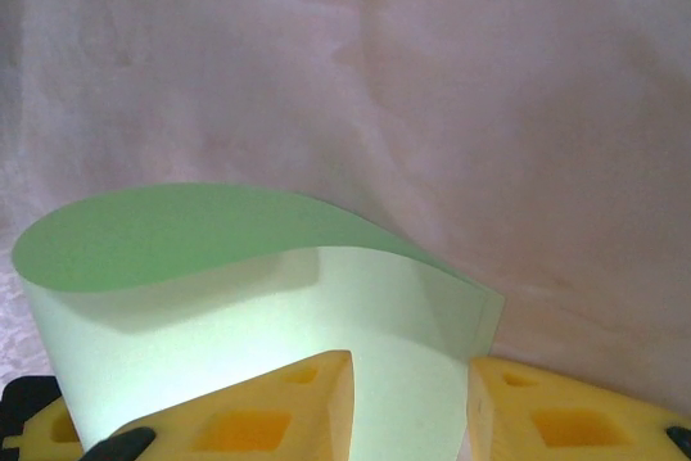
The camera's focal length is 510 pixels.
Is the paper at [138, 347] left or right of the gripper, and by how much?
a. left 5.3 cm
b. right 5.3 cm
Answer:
a
